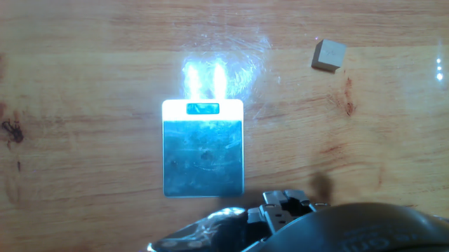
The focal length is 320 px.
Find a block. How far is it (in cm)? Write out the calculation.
Location: (330, 49)
Edge pixels: (325, 69), (332, 41)
Span in the image = sqrt((332 - 325)^2 + (69 - 41)^2) = 29 px
True span ≈ 3.5 cm
Distance from the camera = focal length * true span / span in the image = 320 * 3.5 / 29 = 38.6 cm
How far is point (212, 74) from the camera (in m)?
0.423
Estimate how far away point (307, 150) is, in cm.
42.5
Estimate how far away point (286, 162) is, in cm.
42.4
